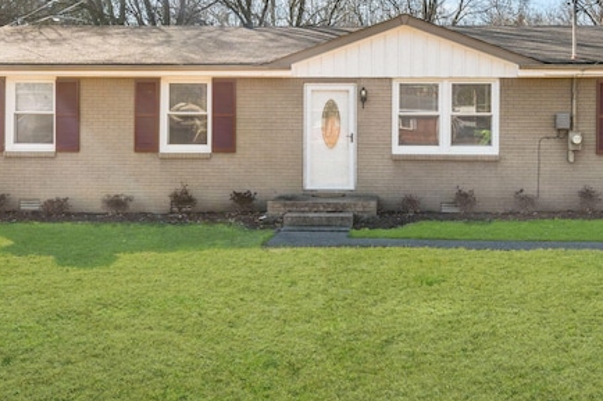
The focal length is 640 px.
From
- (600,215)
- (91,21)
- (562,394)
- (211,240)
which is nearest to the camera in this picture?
(562,394)

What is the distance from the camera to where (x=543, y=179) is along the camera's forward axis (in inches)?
436

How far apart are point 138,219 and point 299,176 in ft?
9.46

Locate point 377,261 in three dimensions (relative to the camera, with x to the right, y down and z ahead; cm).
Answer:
(82, 66, 688)

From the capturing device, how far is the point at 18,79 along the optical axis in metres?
11.9

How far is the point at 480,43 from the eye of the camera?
35.0 feet

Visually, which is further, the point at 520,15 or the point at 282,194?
the point at 520,15

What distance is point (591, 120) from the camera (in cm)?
1094

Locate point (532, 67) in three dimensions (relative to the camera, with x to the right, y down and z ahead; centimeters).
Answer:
(394, -227, 1053)

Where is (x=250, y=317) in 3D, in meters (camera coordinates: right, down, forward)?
(-0.39, 0.90, 5.01)

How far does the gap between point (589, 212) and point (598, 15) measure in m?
26.6

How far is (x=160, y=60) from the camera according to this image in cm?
1164

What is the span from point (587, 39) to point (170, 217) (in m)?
9.03

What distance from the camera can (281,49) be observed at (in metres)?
12.8

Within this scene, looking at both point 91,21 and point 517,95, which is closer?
point 517,95

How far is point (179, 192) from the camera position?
1164cm

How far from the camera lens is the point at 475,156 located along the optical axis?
11.2 m

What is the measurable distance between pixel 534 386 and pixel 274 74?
28.0ft

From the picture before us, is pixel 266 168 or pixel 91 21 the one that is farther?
pixel 91 21

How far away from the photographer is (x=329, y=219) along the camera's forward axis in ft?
32.2

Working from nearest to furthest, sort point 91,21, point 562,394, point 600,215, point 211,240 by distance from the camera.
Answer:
point 562,394
point 211,240
point 600,215
point 91,21

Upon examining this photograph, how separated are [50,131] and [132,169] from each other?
67.9 inches

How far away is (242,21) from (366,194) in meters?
16.9
